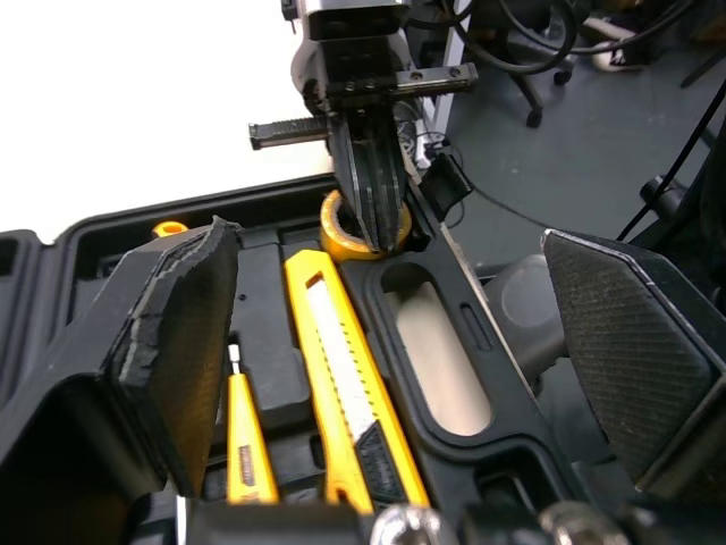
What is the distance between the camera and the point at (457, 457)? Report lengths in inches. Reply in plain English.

Roughly 6.9 inches from the viewpoint.

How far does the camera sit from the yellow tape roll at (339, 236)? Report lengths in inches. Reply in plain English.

Somewhere near 9.5 inches.

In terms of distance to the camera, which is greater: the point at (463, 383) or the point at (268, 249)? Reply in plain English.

The point at (268, 249) is deeper.

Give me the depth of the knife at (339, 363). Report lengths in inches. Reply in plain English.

8.2 inches from the camera.

